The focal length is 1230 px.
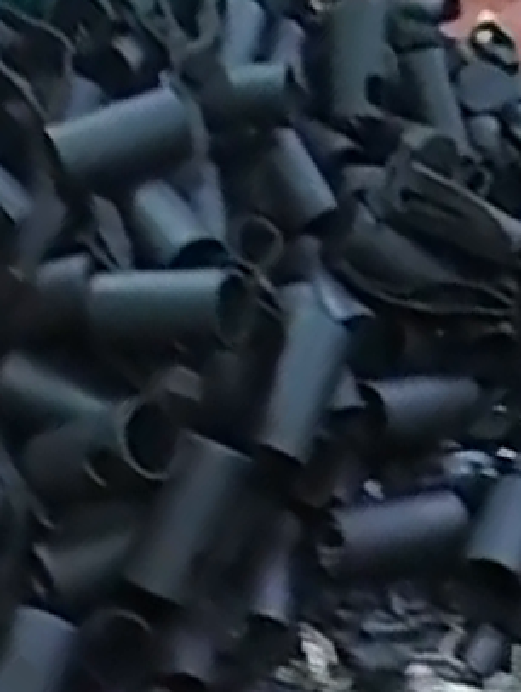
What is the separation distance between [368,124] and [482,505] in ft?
0.686

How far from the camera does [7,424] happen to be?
20.80 inches

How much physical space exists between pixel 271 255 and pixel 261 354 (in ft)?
0.171

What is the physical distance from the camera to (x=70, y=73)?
565 millimetres

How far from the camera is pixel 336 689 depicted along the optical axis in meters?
0.502

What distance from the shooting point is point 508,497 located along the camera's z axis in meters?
0.555

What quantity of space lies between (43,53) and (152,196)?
96 mm

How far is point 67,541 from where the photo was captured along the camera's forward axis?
18.99 inches

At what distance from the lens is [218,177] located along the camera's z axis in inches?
22.84

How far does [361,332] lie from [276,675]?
165 millimetres

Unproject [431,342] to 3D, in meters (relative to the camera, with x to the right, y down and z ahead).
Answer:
(0.081, -0.002, 0.590)

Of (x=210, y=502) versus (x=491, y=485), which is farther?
(x=491, y=485)

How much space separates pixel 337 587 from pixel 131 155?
0.686 feet

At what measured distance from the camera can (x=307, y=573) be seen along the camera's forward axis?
0.536m

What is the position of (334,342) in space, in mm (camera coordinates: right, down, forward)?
(31, -2, 516)

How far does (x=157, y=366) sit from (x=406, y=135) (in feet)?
0.726

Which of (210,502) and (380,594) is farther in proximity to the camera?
(380,594)

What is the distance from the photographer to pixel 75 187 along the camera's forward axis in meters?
0.537

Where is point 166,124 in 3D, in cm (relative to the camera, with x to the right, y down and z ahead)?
(-4.2, -9.8, 54.4)

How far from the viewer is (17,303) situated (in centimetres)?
50.4
